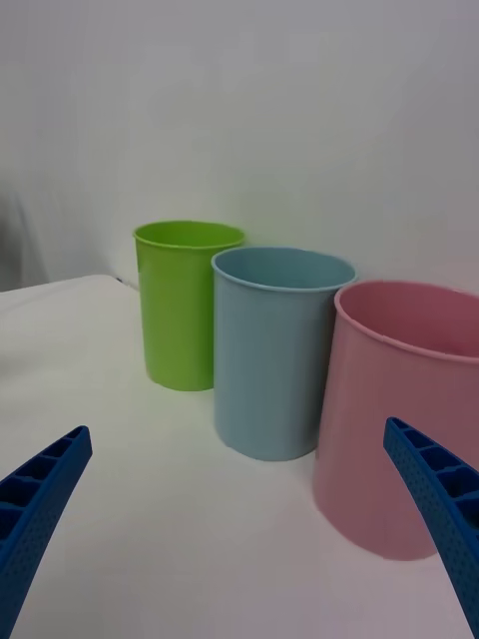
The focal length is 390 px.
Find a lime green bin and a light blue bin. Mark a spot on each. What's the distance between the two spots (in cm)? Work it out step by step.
Lime green bin: pixel (175, 274), depth: about 51.0 cm
Light blue bin: pixel (273, 326), depth: about 39.0 cm
Offset across the image: about 13.4 cm
Depth offset = 51.0 - 39.0 = 12.0 cm
Distance = sqrt(offset across the image^2 + depth offset^2) = sqrt(13.4^2 + 12.0^2) = 18.0 cm
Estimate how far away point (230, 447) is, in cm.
48.6
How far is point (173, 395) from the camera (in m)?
0.577
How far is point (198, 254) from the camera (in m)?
0.496
